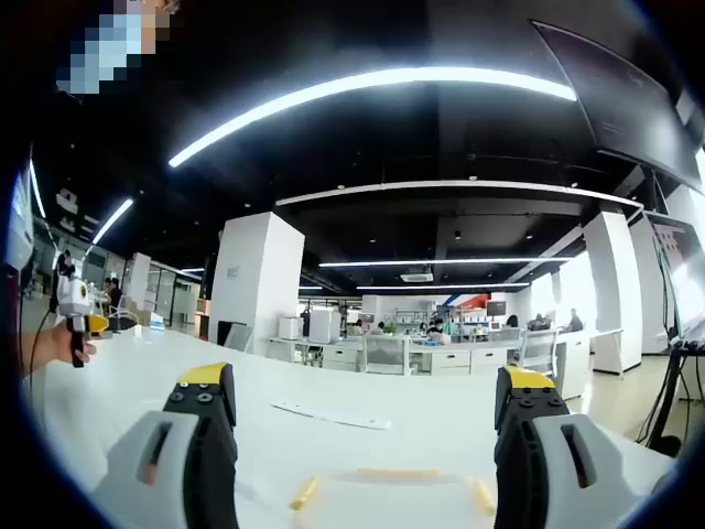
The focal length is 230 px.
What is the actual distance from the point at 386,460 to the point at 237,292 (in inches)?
154.95

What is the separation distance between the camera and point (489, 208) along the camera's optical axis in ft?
11.79

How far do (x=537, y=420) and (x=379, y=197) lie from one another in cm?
386.2

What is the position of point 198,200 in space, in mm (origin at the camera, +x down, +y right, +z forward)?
(-1354, -3285, 3564)

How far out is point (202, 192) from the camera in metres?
3.37

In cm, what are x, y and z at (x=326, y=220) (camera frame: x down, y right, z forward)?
(-96.8, -79.7, 458.8)

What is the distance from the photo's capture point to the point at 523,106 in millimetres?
1643

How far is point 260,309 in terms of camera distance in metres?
3.47

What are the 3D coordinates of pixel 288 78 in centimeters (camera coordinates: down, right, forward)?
(-181.9, -74.8, 157.8)

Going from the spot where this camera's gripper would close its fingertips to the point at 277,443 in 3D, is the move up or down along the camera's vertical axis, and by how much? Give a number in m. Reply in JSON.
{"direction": "down", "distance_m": 0.257}

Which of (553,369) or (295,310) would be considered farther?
(295,310)

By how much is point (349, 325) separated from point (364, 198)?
3373mm

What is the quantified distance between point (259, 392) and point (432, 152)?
10.291 ft

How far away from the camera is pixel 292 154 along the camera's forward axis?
287.4cm

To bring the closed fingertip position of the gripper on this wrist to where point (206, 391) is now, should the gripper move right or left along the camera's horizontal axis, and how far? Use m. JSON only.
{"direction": "left", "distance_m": 0.080}

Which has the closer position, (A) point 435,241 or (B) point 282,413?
(B) point 282,413

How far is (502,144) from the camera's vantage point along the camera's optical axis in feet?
7.54

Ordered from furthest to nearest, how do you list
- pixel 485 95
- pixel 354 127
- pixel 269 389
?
pixel 354 127 > pixel 485 95 > pixel 269 389

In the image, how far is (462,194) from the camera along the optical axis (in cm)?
337.4

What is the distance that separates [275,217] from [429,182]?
2812mm

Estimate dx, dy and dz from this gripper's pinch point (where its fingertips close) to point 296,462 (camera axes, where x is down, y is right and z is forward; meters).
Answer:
(0.248, -0.120, 0.132)

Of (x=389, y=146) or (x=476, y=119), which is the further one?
(x=389, y=146)

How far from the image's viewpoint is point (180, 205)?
366.3cm

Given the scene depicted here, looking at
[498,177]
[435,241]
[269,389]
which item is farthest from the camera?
[435,241]

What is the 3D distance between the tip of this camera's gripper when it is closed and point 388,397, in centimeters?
64.7

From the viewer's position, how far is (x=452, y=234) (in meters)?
4.79

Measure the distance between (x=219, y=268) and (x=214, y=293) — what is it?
49.3 centimetres
